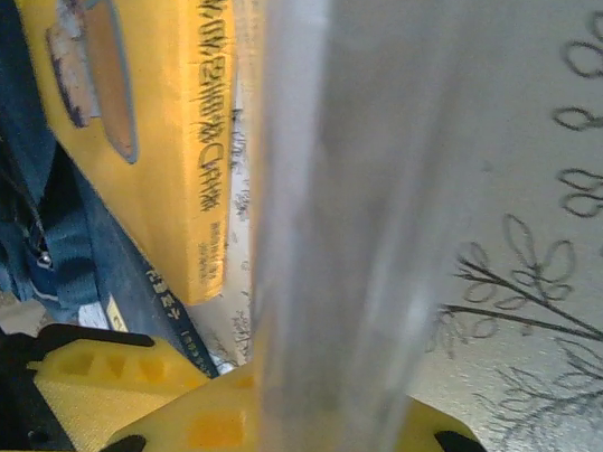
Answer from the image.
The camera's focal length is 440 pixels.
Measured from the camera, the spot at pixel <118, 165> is 14.9 cm away.
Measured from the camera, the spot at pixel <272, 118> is 9.3 cm away.
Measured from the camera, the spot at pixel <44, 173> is 23.4 cm away.
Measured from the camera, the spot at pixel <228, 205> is 12.5 cm away.
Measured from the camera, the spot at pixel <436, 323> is 7.9 cm away.
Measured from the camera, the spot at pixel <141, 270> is 20.3 cm away.
